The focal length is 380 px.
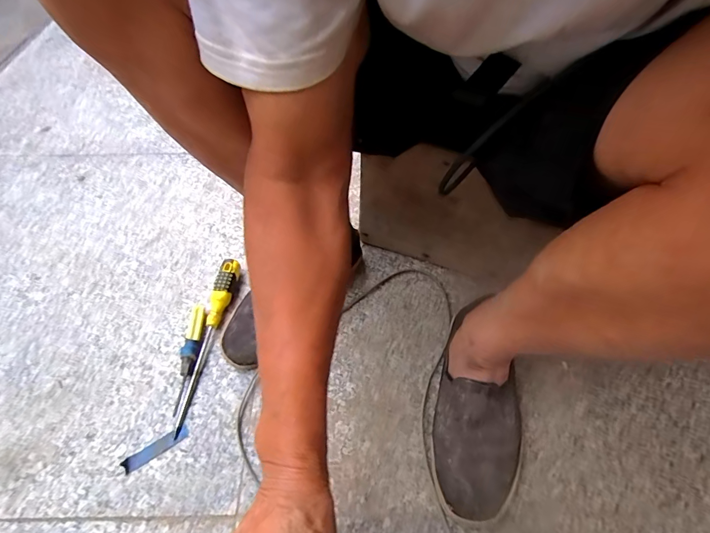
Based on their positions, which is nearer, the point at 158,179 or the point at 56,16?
the point at 56,16

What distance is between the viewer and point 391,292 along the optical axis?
1.869 feet

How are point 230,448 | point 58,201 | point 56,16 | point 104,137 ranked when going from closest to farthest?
1. point 56,16
2. point 230,448
3. point 58,201
4. point 104,137

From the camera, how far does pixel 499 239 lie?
0.502 meters

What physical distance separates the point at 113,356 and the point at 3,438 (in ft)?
0.442

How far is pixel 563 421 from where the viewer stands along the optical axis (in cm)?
46.2

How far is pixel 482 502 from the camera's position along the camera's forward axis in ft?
1.280

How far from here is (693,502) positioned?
0.413 meters

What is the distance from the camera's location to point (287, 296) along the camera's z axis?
28.2cm

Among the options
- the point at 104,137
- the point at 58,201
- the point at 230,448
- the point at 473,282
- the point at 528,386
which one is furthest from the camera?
the point at 104,137

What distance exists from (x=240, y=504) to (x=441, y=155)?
449 millimetres

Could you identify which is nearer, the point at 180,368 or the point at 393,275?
the point at 180,368

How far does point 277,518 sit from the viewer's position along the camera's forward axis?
24.6 cm

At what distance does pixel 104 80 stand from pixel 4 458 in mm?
816

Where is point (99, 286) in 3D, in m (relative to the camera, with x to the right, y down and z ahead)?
(-0.389, 0.030, 0.573)

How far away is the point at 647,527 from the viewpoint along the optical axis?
400mm

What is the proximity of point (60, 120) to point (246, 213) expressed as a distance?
0.810 meters

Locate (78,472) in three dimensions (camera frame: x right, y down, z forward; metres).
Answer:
(-0.312, 0.232, 0.424)

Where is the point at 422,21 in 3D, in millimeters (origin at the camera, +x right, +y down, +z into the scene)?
(40, -147, 225)

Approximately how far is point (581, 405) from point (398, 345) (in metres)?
0.238

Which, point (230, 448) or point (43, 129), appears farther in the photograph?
point (43, 129)

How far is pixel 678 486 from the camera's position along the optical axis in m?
0.421

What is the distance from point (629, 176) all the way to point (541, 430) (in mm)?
362
